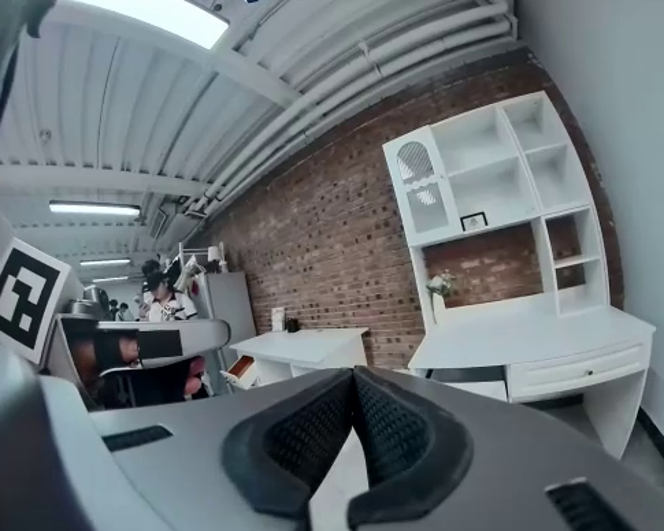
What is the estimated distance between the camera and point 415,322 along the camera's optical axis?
136.1 centimetres

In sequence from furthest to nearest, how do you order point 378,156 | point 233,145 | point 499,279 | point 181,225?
point 181,225
point 233,145
point 378,156
point 499,279

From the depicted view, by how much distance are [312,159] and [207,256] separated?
1922 mm

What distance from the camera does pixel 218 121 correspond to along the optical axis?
66.20 inches

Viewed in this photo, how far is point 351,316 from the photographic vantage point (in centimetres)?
167.6

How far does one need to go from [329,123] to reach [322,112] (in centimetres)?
22.1

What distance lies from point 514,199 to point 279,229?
2013mm

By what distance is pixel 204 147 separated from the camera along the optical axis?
1987 mm

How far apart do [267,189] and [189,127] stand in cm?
105.3

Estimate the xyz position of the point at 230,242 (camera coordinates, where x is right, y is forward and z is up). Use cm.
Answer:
(-141.4, 276.5, 30.9)

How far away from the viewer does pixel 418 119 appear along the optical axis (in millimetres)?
1248

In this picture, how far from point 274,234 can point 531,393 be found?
231.0cm

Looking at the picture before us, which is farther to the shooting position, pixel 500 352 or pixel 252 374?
pixel 252 374

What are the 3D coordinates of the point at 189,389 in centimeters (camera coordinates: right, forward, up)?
(-12.6, 14.8, -10.6)

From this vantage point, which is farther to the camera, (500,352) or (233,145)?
(233,145)

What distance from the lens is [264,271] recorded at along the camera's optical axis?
7.583 feet

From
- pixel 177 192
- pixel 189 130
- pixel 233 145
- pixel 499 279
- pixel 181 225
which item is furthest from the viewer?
pixel 181 225

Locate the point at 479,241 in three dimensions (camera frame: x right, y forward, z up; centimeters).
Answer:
(91.2, 108.5, 14.9)

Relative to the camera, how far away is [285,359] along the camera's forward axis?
1.28 metres

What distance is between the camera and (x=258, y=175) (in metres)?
2.30

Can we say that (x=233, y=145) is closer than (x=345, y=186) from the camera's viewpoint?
No

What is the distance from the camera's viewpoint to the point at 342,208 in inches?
65.80

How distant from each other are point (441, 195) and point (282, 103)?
152.2 centimetres
